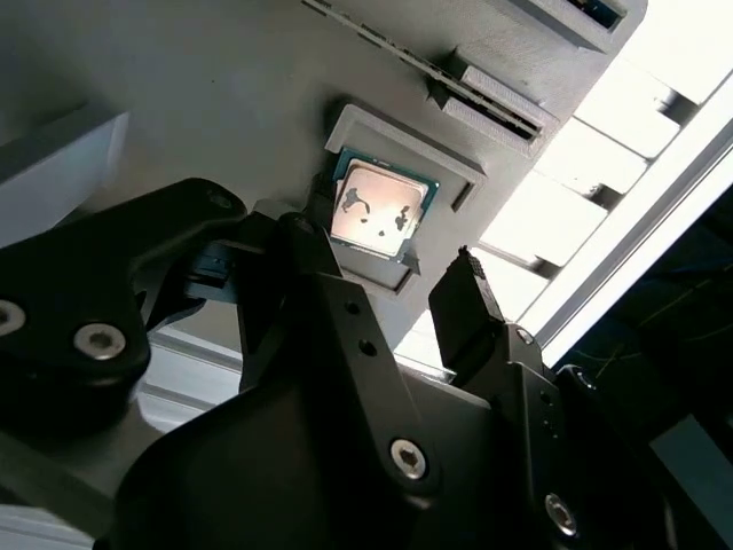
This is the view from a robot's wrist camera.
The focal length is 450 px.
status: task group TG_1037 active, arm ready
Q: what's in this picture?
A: A black robot gripper is next to a CPU chip with dark patches on its metal lid, over a grey fixture with slots, one holding a thin board on edge.
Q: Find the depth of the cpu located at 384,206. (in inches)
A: 6.5
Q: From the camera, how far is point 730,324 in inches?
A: 51.4
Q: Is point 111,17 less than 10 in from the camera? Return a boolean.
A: true
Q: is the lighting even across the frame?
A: No, blown out at right
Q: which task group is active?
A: TG_1037
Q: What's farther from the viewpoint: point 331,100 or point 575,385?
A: point 331,100
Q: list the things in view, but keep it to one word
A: Electronics
